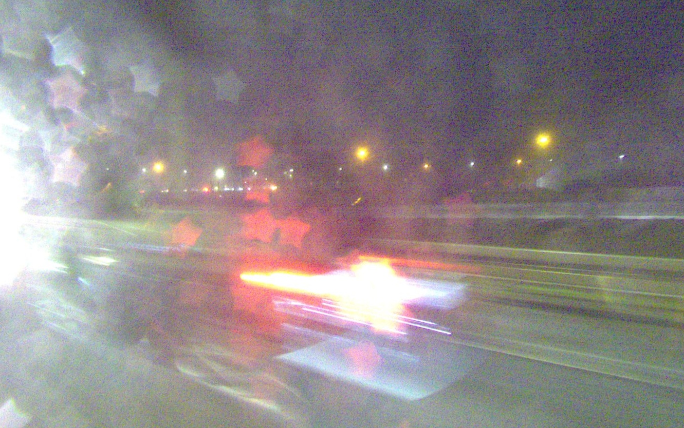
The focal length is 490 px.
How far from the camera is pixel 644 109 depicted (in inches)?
432

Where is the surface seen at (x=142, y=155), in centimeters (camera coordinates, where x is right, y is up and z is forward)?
(-1121, 316, 2605)

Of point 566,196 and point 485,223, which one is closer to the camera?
point 485,223

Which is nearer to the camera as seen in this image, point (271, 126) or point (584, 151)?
point (584, 151)

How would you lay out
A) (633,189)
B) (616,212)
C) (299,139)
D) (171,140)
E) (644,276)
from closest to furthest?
(644,276)
(171,140)
(616,212)
(633,189)
(299,139)

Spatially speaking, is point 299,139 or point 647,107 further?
point 299,139

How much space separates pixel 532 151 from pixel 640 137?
8.82 ft

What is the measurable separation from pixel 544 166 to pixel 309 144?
11198 mm

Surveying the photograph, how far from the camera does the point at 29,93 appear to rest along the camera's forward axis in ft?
55.9

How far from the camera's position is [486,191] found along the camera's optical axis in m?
10.8

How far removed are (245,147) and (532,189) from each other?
13.4 meters

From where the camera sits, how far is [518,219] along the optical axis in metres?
11.2

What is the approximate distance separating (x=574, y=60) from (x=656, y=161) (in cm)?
268

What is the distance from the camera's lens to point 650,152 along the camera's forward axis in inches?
408

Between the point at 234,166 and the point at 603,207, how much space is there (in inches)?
600

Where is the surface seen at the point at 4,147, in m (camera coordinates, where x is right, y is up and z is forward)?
(-12.96, 2.45, 17.29)

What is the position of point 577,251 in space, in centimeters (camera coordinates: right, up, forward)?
(216, -33, 480)

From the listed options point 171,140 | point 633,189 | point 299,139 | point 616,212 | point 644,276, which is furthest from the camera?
point 299,139

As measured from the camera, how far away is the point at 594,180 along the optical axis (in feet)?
36.7

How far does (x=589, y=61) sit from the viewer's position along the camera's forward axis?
11.6 m

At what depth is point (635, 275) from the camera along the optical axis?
15.1 feet

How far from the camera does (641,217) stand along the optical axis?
10177mm

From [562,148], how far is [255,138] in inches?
511
